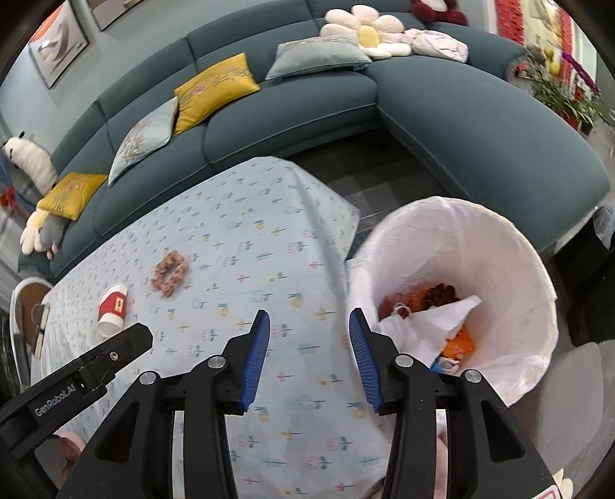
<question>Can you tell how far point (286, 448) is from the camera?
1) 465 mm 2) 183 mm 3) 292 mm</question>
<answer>2</answer>
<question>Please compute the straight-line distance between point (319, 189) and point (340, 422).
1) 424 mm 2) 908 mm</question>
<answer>1</answer>
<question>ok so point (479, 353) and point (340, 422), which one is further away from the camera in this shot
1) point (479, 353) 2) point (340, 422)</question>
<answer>1</answer>
